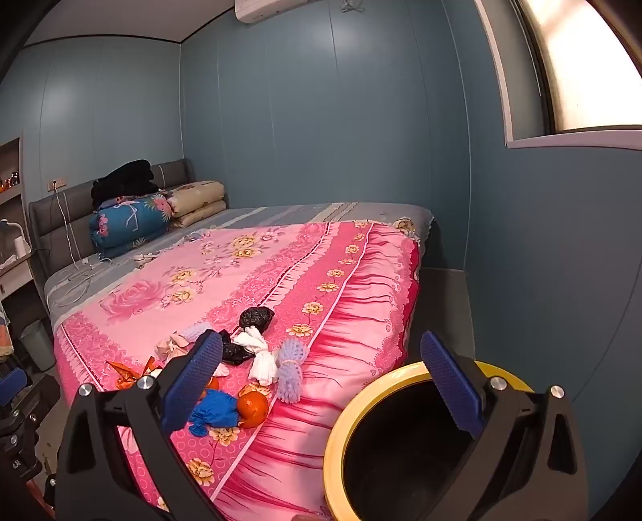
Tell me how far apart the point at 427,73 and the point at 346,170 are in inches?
37.13

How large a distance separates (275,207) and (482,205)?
1.52 metres

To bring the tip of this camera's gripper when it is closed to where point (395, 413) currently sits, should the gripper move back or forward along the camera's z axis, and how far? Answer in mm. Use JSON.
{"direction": "forward", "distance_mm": 146}

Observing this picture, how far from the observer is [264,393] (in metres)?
0.35

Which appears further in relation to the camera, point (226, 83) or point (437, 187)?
point (226, 83)

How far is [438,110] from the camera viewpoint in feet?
4.09

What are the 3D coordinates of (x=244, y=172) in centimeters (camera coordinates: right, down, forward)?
(-70.4, -79.1, 204.6)

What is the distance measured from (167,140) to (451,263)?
294.7 centimetres

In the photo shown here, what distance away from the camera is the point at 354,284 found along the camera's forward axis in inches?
25.10

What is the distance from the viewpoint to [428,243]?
1642 millimetres

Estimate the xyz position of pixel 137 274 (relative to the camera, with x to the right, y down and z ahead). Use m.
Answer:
(-0.832, 0.063, 0.880)

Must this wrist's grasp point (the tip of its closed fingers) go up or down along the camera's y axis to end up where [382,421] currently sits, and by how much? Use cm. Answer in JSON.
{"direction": "down", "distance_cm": 17.5}

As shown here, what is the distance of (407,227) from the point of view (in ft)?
3.36

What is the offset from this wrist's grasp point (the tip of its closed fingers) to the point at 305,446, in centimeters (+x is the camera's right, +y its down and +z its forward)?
(-2.4, 20.9, 12.8)

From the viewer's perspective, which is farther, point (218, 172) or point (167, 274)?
point (218, 172)

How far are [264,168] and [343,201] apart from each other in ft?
2.45

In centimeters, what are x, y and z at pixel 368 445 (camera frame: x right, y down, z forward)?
(5.8, 24.0, 24.9)

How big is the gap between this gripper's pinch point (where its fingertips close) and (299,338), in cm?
37.5

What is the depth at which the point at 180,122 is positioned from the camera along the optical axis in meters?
2.12

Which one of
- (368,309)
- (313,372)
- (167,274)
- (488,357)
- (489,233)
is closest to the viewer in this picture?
(313,372)

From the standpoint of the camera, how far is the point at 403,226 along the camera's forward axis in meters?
1.02

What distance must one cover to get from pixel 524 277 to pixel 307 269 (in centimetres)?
64.5

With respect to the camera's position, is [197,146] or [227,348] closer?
[227,348]

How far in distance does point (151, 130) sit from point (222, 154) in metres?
0.90

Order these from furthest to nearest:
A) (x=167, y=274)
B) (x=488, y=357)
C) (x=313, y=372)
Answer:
(x=167, y=274) → (x=488, y=357) → (x=313, y=372)

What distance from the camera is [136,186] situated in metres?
1.37

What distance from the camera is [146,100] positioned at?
5.366 feet
